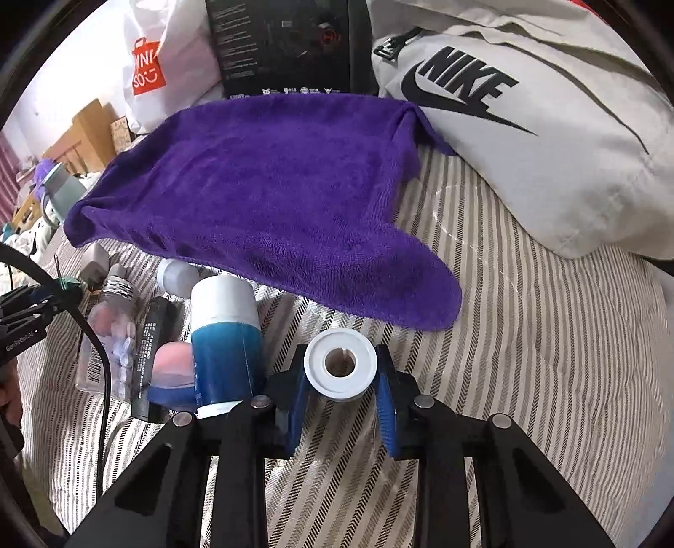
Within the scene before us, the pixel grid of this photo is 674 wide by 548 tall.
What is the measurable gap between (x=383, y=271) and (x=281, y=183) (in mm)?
126

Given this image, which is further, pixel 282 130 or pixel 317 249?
pixel 282 130

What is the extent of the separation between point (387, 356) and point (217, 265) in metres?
0.11

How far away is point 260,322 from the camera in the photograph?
13.7 centimetres

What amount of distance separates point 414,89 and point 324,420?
0.27 m

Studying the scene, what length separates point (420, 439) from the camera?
0.06m

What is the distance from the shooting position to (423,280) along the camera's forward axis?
4.63 inches

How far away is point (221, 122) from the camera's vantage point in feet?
0.84

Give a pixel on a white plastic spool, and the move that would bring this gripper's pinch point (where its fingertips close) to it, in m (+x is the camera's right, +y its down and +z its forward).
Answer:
(340, 366), offset (-0.002, -0.004, -0.026)

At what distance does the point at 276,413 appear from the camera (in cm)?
7.1

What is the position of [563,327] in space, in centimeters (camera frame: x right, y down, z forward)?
(14.6, 2.7, 12.4)

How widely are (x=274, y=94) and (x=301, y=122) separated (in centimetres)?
5.5

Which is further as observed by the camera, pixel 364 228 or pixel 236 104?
pixel 236 104

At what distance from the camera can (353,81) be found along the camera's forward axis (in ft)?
0.83

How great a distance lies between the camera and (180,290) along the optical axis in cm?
13.5

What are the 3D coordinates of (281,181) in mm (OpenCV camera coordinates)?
(-49, -84, 190)

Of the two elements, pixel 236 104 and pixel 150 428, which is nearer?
pixel 150 428

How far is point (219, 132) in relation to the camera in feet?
0.82
